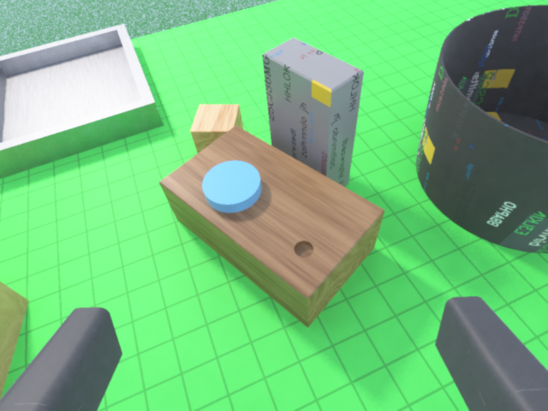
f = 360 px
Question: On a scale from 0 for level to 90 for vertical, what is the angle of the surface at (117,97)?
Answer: 0 degrees

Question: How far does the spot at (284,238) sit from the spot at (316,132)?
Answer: 5.7 centimetres

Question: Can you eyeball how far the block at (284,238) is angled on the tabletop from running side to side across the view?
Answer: 42 degrees

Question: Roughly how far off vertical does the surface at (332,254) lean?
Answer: 90 degrees

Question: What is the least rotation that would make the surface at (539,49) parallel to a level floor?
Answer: 86 degrees

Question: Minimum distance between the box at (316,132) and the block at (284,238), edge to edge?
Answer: 0.7 centimetres

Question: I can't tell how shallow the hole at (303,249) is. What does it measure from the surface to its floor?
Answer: 0.3 centimetres

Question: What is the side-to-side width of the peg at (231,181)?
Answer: 2.9 centimetres

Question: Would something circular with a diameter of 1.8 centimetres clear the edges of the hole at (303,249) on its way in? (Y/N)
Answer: N

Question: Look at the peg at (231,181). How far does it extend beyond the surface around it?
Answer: 0.7 centimetres

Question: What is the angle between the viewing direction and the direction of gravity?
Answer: 38 degrees

